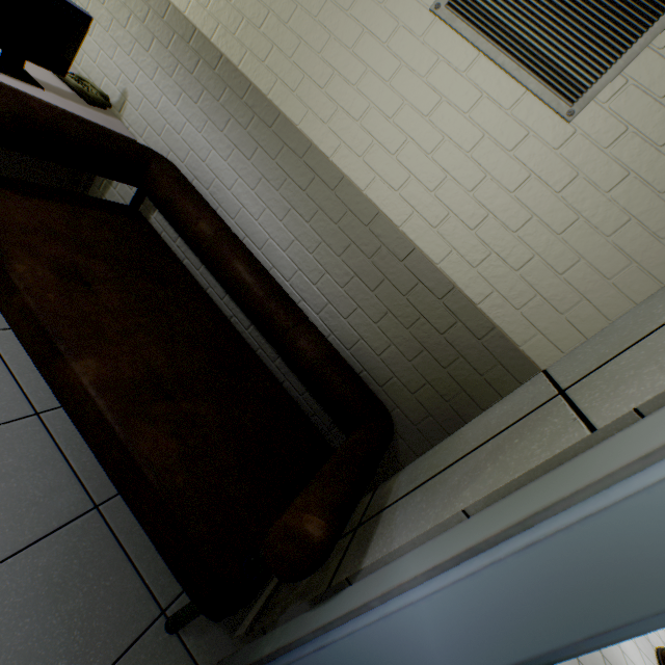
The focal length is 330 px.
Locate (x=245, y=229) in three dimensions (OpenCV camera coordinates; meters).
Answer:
(-0.49, -0.59, 1.88)

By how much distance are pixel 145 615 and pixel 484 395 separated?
163 cm

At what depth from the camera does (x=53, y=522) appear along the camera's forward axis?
50.2 inches

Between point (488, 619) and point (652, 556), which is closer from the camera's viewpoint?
point (652, 556)

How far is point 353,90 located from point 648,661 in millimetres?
6905

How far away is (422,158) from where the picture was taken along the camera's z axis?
4.86 ft

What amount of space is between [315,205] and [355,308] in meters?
0.57

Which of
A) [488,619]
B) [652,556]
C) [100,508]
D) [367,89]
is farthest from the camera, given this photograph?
[367,89]

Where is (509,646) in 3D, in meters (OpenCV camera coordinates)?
(0.38, 0.68, 0.72)

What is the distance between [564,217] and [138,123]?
95.7 inches

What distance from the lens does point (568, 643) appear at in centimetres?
67

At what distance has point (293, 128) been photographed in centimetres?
170

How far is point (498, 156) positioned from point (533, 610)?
4.89ft

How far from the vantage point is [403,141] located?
1.50 meters

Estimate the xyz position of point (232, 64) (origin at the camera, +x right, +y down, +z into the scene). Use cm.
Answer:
(-54, -144, 179)

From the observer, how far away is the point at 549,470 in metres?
0.86

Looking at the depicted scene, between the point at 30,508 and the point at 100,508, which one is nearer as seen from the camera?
the point at 30,508

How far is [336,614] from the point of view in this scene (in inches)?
37.6

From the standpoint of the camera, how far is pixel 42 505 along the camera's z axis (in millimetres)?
1286

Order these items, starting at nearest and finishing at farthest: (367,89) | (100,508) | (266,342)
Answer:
(100,508) < (367,89) < (266,342)

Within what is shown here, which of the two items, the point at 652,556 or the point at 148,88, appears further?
the point at 148,88

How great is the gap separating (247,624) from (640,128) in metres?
2.45

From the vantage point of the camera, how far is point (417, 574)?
830mm
